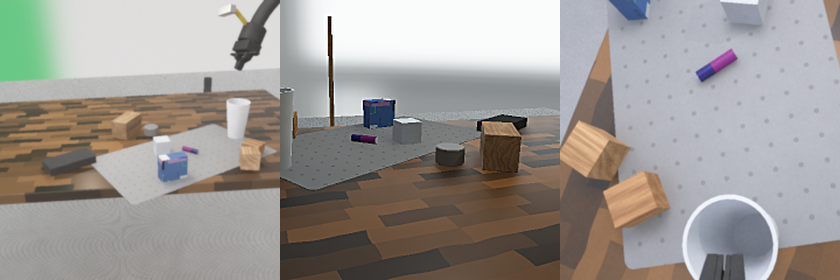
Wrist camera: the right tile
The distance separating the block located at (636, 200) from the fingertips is 0.225 metres.
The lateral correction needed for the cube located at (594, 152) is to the left.
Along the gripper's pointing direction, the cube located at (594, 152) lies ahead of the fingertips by 0.211 metres.
